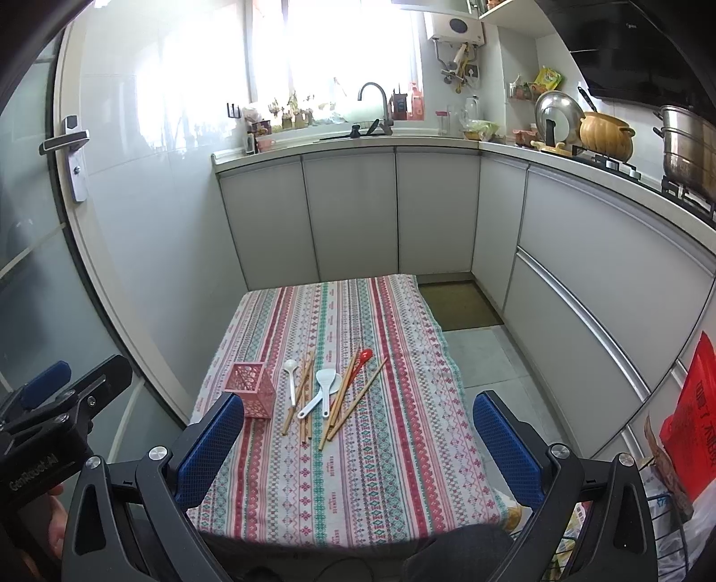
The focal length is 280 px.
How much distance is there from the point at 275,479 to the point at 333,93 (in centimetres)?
194.3

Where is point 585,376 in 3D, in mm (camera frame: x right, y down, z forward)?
(647, 177, 581)

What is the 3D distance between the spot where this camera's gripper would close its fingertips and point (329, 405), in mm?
452

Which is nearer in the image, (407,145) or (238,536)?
(238,536)

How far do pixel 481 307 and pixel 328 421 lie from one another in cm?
106.6

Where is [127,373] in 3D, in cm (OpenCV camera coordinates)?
(-12.8, 3.2, 11.0)

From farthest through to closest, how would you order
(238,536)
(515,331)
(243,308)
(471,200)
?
1. (471,200)
2. (515,331)
3. (243,308)
4. (238,536)

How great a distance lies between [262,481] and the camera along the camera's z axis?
16.35 inches

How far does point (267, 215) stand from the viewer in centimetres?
118.6

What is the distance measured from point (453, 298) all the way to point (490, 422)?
1.36 m

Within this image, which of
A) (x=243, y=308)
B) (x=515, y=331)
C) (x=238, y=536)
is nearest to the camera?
(x=238, y=536)

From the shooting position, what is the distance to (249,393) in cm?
46.9

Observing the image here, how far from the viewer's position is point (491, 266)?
1173 mm

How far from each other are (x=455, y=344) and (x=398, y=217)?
25.03 inches

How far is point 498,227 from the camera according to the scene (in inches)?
41.20

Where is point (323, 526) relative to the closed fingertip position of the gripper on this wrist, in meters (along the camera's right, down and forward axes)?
(-0.060, 0.309, 0.222)

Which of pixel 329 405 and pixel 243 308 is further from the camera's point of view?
pixel 243 308

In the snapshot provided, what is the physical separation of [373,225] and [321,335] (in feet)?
2.36

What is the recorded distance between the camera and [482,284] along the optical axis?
131.0 cm

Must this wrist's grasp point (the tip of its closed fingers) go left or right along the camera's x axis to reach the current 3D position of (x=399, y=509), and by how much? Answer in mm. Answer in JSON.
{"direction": "right", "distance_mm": 66}

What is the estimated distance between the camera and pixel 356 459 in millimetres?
457

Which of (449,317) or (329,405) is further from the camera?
(449,317)

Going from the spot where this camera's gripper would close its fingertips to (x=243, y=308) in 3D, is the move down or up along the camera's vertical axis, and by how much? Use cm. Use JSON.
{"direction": "up", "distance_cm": 5.6}

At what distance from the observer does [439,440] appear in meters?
0.47

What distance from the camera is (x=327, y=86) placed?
4.309 ft

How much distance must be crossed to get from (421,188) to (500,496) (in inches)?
47.00

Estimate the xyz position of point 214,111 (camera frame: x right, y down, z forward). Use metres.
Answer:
(-0.689, -0.960, 0.904)
